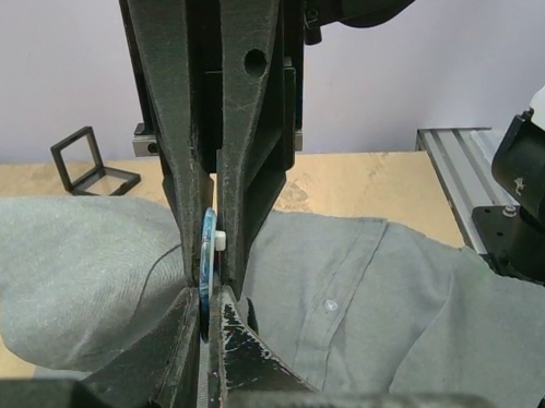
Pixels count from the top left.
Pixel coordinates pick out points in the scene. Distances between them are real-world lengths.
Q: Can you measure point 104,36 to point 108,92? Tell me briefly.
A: roughly 7.9 centimetres
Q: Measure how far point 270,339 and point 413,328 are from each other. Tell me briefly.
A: ~12.3 centimetres
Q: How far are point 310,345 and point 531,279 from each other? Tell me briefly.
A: About 21.0 centimetres, straight-line.
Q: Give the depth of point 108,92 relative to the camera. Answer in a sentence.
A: Point 108,92 sits about 66.6 centimetres away.
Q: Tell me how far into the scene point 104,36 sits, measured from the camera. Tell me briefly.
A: 62.1 centimetres from the camera.
